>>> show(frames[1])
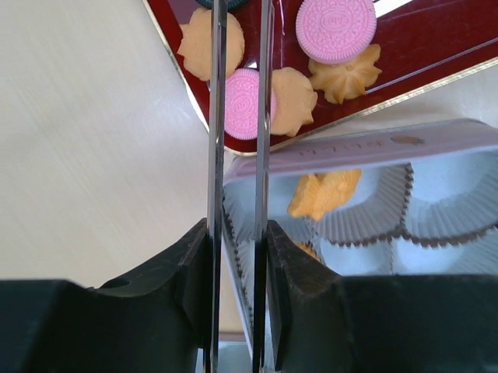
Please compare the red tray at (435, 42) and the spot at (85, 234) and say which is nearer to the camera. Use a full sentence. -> When the red tray at (435, 42) and the spot at (85, 234) are compared by distance to the camera, the closer is the red tray at (435, 42).
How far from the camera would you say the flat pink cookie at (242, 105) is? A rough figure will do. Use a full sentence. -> The range from the camera to the flat pink cookie at (242, 105) is 196 mm.
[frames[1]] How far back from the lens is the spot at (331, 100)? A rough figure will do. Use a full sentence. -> The spot at (331, 100) appears at a camera distance of 199 mm.
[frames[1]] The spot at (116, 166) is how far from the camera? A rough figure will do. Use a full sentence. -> Along the camera's viewing axis, the spot at (116, 166) is 246 mm out.
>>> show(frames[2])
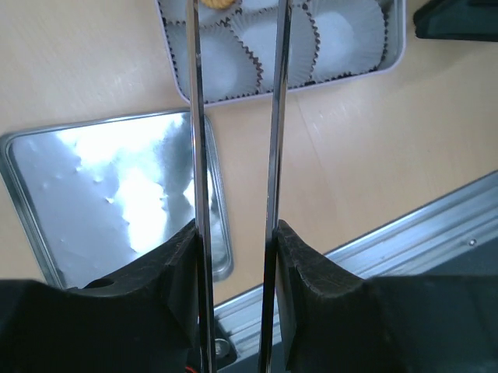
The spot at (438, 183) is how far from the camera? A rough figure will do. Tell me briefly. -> The spot at (438, 183) sits 358 mm from the camera.
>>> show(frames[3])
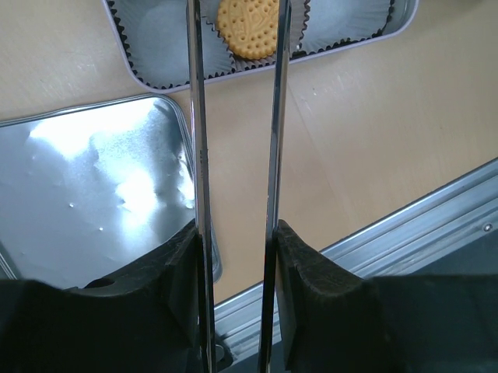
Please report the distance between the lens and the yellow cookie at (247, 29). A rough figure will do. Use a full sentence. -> The distance from the camera to the yellow cookie at (247, 29) is 205 mm.
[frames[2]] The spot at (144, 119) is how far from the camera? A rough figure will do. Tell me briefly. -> The spot at (144, 119) is at a depth of 277 mm.
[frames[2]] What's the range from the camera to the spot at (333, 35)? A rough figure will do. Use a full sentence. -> The image puts the spot at (333, 35) at a depth of 273 mm.
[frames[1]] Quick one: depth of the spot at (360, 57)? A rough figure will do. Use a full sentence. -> The image puts the spot at (360, 57) at a depth of 182 mm.
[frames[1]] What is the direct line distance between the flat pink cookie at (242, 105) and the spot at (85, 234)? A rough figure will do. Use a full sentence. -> The direct distance between the flat pink cookie at (242, 105) and the spot at (85, 234) works out to 193 mm.
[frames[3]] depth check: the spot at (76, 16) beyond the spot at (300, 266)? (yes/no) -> Yes
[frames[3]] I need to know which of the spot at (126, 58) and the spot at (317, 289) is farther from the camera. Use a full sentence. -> Of the spot at (126, 58) and the spot at (317, 289), the one with the larger depth is the spot at (126, 58).
